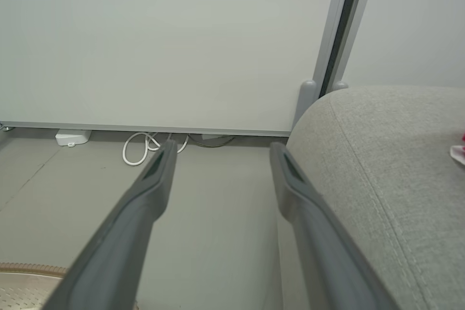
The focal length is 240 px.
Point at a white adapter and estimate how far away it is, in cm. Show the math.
Pixel: (73, 136)
Edges: (55, 137), (88, 138)
Size in the image = sqrt((88 - 55)**2 + (138 - 137)**2) = 33 px
Actual size ~ 10.1 cm
Depth = focal length * actual size / size in the image = 240 * 10.1 / 33 = 73.5 cm
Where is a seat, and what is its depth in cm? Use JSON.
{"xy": [400, 181], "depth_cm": 18.8}
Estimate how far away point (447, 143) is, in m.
0.205
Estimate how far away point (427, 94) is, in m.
0.293
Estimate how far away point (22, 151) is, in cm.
73.6
